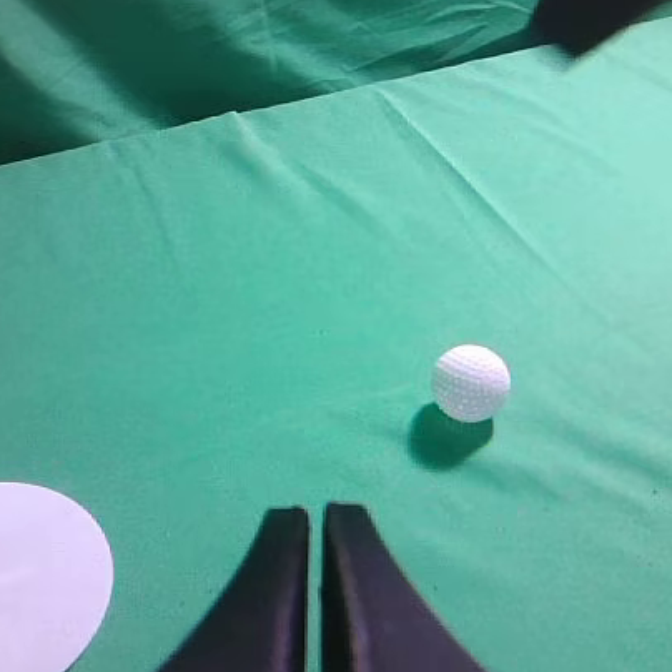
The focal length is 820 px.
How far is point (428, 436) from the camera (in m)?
0.429
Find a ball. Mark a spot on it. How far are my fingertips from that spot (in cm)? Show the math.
Where the fingertips would meet: pixel (319, 568), depth ≈ 12.0 cm
Ball: pixel (473, 380), depth ≈ 40.9 cm
Forward = object depth - fingertip depth = 40.9 - 12.0 = 28.9 cm
Right of the fingertips ≈ 8.2 cm
Down from the fingertips ≈ -1.8 cm
Distance = √(forward² + right² + down²) = √(28.9² + 8.2² + (-1.8)²) = 30.1 cm
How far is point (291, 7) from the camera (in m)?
0.714
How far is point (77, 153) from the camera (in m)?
0.685
